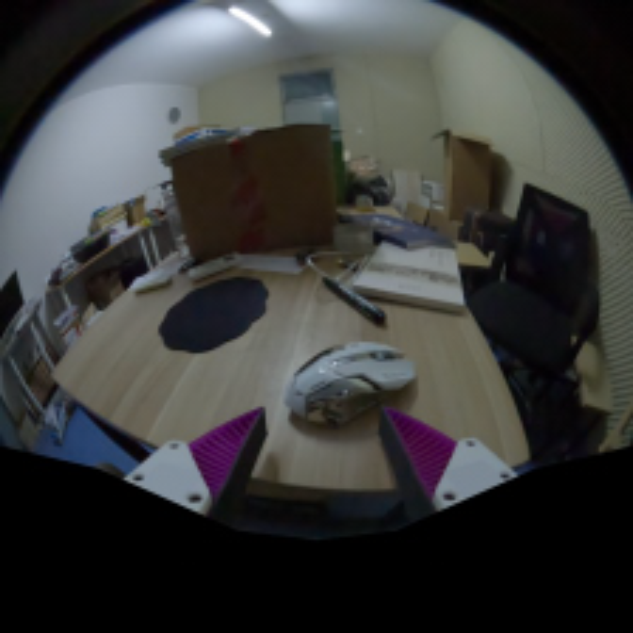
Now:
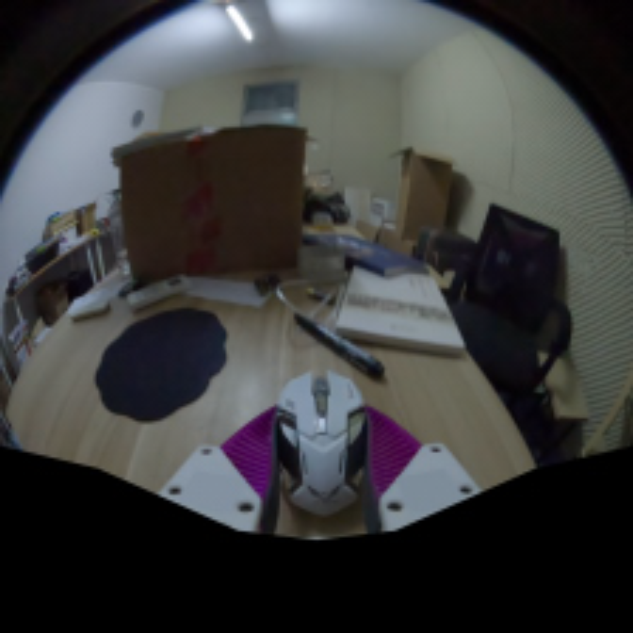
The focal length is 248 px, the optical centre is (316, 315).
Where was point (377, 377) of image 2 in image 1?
[379, 323]
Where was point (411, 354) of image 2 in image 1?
[415, 309]
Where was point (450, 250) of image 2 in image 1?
[492, 230]
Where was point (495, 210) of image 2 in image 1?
[530, 190]
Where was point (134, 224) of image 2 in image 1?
[189, 213]
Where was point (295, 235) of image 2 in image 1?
[330, 217]
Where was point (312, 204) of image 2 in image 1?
[355, 188]
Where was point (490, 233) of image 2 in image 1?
[526, 213]
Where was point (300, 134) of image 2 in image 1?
[326, 129]
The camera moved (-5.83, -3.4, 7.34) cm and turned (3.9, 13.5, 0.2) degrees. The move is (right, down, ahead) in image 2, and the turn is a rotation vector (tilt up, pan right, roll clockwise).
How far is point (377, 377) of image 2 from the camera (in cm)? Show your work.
In image 1: (379, 323)
Lens distortion: small
Corrected for the turn = (379, 323) rotated by (-3.9, -13.5, -0.2) degrees = (319, 339)
Parallax in x = 319 - 377 = -58 px
Pixels from centre = 319 - 316 = 3 px
Depth = (focal length · move right - pixels from centre · move ahead) / parallax = (248 · (-5.83) - 3 · 7.34) / (-58) = (-1445.84 - 22.02) / (-58) = -1467.86 / (-58) = 25.3 cm
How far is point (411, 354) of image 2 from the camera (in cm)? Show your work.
In image 1: (415, 309)
Lens distortion: small
Corrected for the turn = (415, 309) rotated by (-3.9, -13.5, -0.2) degrees = (352, 326)
Parallax in x = 352 - 411 = -59 px
Pixels from centre = 352 - 316 = 36 px
Depth = (focal length · move right - pixels from centre · move ahead) / parallax = (248 · (-5.83) - 36 · 7.34) / (-59) = (-1445.84 - 264.24) / (-59) = -1710.08 / (-59) = 29.0 cm
